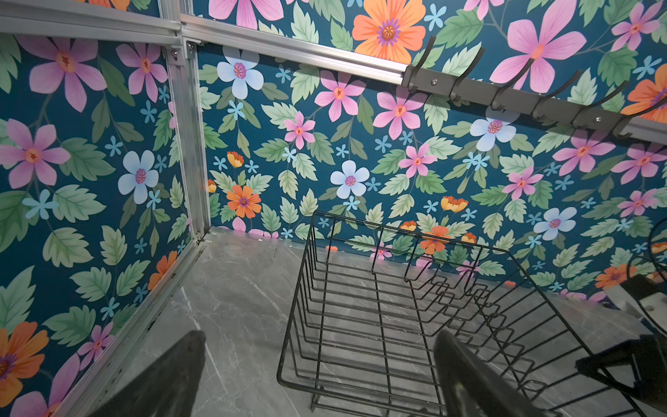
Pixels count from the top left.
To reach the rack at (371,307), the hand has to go right.
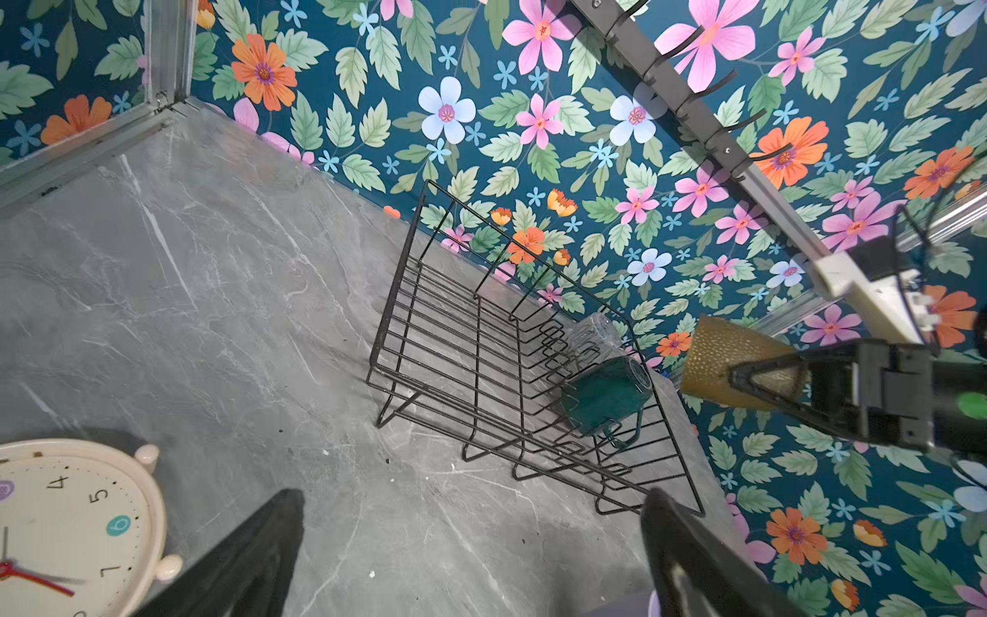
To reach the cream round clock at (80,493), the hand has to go left.
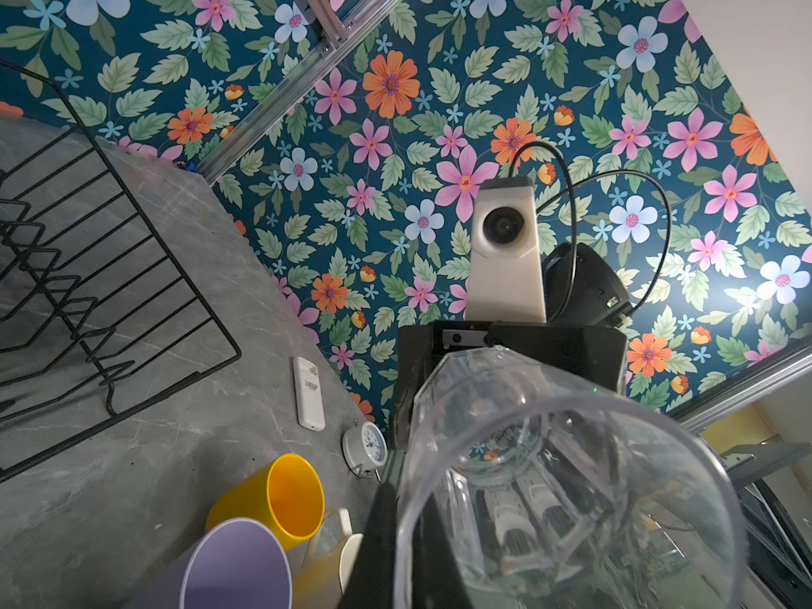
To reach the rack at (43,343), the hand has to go left.
